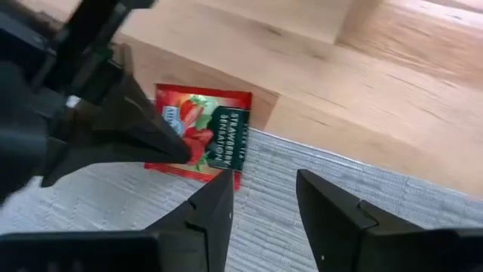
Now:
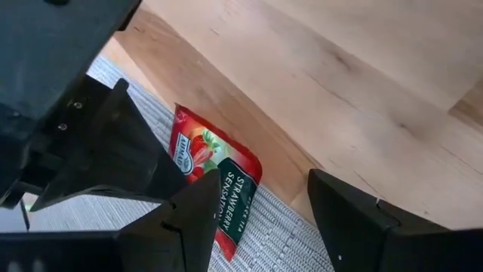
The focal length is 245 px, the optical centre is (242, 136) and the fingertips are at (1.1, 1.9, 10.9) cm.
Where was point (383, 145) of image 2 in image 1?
[310, 69]
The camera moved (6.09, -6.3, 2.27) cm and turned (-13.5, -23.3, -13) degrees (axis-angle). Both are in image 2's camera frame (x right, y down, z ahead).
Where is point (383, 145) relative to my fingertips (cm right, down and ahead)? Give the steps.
In image 1: (310, 69)
Lens distortion: small
Without the rotation = (310, 69) rotated by (13.5, 23.3, 13) degrees = (484, 11)
Shift in y = 11 - 145 = -134 px
Pixels from centre = 11 - 136 = -125 px
Depth = (focal length * move down - pixels from centre * move ahead) / shift = (245 * (-6.3) - (-125) * 2.27) / (-134) = (-1543.5 - (-283.75)) / (-134) = -1259.75 / (-134) = 9.4 cm
Right of the camera = (x - centre x) * depth / focal length = (383 - 242) * 9.4 / 245 = 5.4 cm
Down from the camera = (y - centre y) * depth / focal length = (145 - 136) * 9.4 / 245 = 0.3 cm
From the fingertips = (right, down, depth) - fingertips = (5.4, 0.3, 9.4) - (1.1, 1.9, 10.9) = (4.3, -1.6, -1.5) cm
Between the fingers? no
